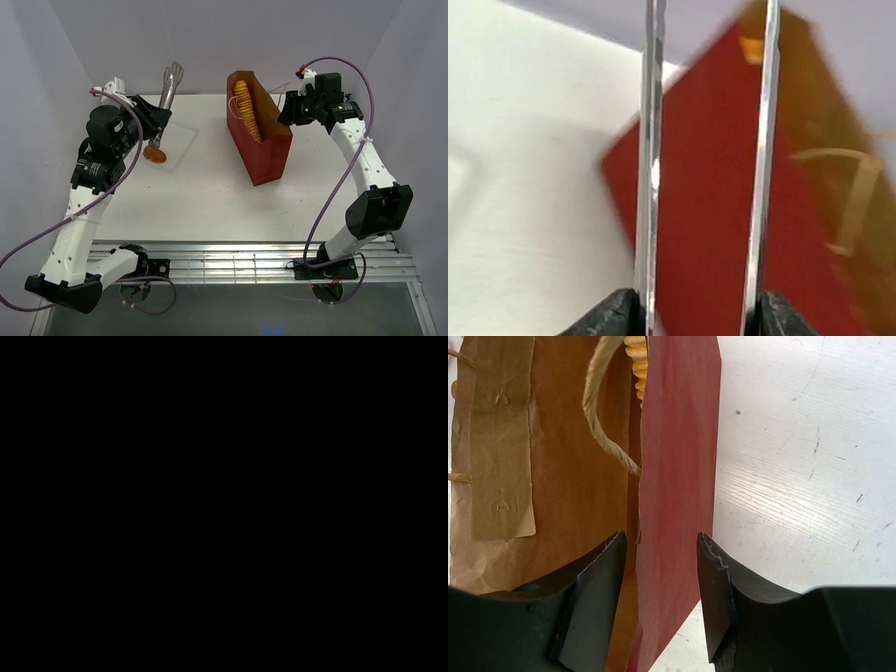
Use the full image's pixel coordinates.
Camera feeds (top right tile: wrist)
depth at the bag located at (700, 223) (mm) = 497
